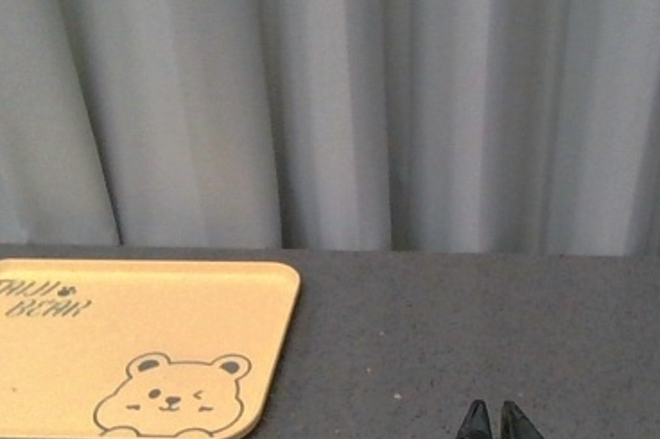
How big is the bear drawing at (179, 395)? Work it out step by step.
True span ≈ 9.7 cm
Opposite edges: (110, 394), (239, 397)
Span in pixels = sqrt((239 - 110)^2 + (397 - 394)^2) = 129 px
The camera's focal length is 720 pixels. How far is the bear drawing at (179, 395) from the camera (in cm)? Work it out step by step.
Depth = focal length * true span / span in pixels = 720 * 9.7 / 129 = 54.1 cm
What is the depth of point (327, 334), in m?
0.595
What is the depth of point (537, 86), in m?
0.658
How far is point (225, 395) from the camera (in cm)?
52.1
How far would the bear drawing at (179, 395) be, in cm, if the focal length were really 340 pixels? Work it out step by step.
Depth = focal length * true span / span in pixels = 340 * 9.7 / 129 = 25.6 cm
